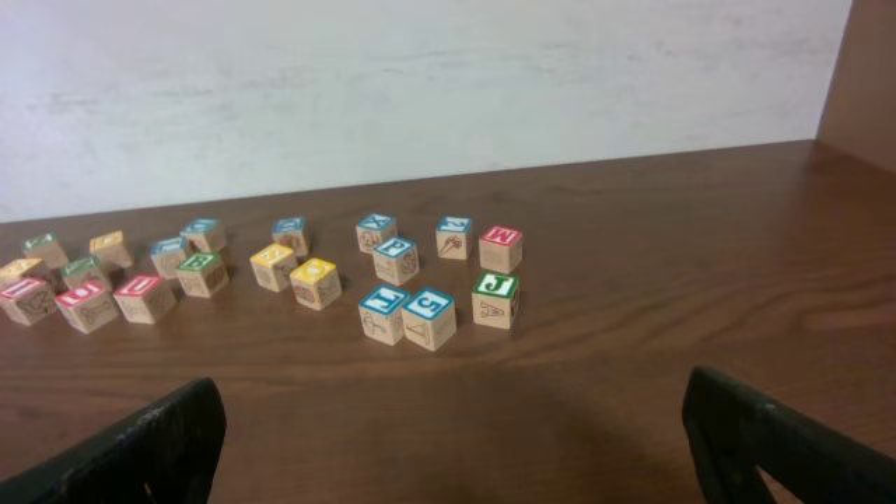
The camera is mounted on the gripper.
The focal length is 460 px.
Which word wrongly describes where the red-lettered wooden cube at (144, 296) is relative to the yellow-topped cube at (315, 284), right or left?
right
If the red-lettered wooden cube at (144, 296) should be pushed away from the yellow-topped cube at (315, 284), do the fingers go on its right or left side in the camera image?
right
